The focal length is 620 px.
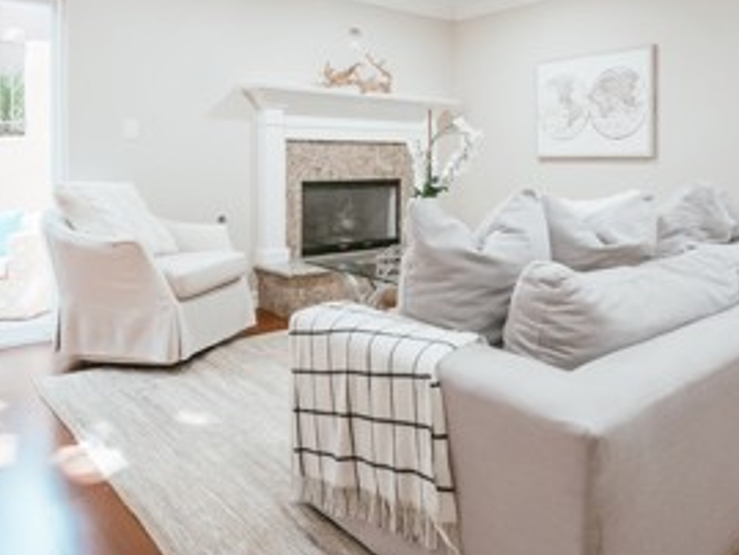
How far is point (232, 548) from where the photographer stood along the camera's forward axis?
196cm

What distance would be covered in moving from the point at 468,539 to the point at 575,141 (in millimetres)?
3722

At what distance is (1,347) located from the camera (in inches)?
157

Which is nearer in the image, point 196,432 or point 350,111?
point 196,432

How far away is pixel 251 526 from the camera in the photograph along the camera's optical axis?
2.06 m

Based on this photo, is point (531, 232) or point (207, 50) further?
point (207, 50)

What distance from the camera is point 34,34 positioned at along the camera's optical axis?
396cm

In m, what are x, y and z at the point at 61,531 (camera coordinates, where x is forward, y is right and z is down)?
(2.14, -0.86, 0.70)

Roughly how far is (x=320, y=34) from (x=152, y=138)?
1514 millimetres

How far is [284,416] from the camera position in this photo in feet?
9.18

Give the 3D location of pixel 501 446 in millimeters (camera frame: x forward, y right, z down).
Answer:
(1320, 287, 330)

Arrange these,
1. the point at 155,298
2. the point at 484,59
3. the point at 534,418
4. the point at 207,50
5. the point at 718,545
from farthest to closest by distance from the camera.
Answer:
the point at 484,59 > the point at 207,50 > the point at 155,298 > the point at 718,545 > the point at 534,418

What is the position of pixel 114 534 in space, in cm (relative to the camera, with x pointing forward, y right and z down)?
(210, -70, 70)

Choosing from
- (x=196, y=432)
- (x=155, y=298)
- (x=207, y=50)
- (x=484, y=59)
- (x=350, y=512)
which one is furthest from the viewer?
(x=484, y=59)

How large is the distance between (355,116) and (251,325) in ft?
6.17

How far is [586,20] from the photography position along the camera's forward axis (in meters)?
4.25

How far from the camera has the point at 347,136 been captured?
4923 mm

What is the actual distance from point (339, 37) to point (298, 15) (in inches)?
15.3

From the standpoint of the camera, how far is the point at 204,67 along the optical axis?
14.0ft

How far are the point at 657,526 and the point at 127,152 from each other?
373 cm

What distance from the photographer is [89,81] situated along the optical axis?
390cm

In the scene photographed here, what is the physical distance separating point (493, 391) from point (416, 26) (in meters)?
4.64

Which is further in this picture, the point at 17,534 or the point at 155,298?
the point at 155,298
